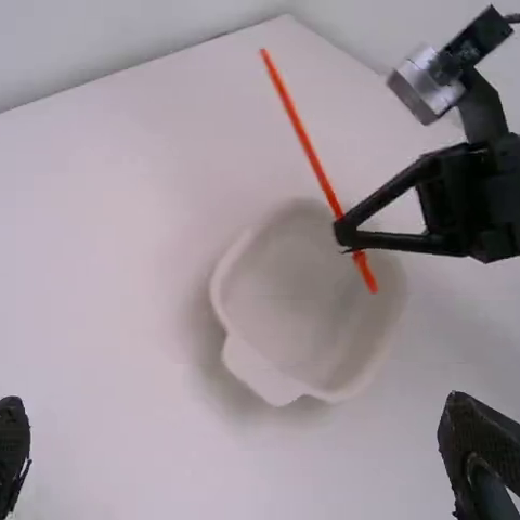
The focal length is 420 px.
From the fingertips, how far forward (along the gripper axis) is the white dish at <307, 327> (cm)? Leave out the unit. 23.8
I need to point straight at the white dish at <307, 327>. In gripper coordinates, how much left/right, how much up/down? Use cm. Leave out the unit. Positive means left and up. (-6.4, -14.0)
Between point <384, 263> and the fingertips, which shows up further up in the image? point <384, 263>
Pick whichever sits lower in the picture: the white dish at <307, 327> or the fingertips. the fingertips
